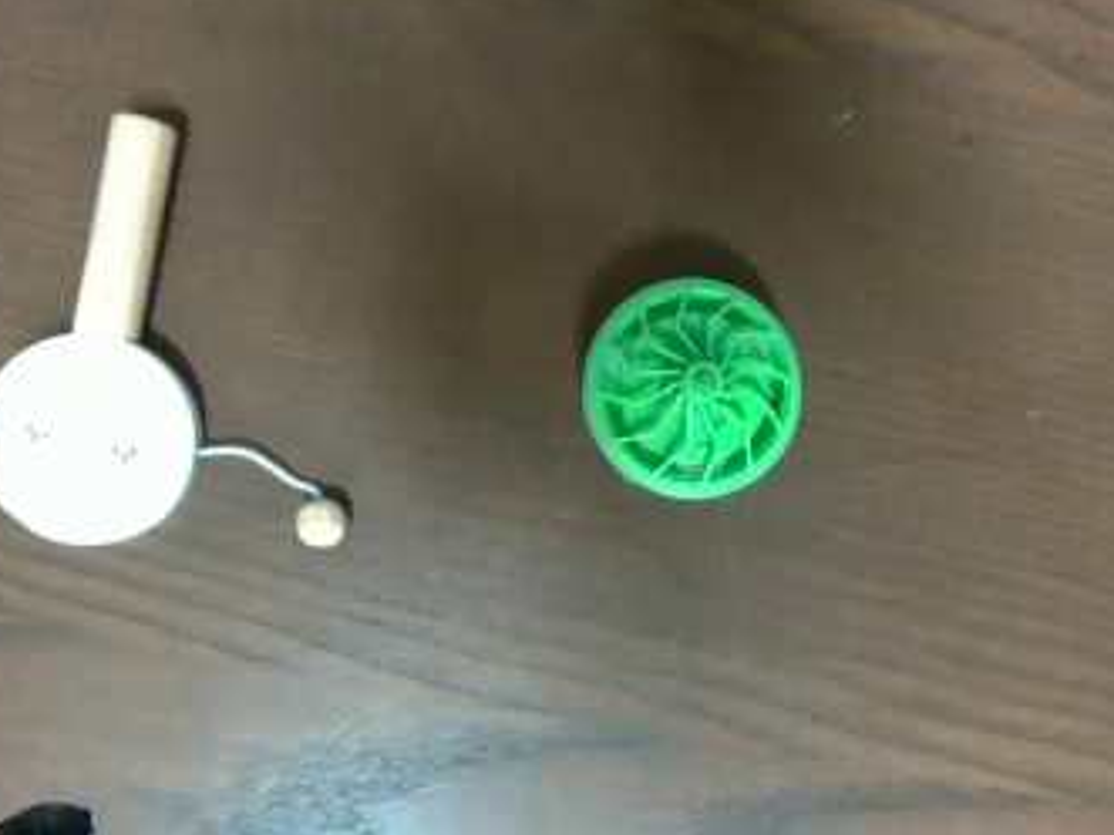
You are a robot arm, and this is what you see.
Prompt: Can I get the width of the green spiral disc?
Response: 2.0 in.

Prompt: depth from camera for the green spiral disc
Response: 9.9 in.

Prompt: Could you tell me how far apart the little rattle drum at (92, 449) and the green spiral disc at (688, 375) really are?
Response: 5.6 in.

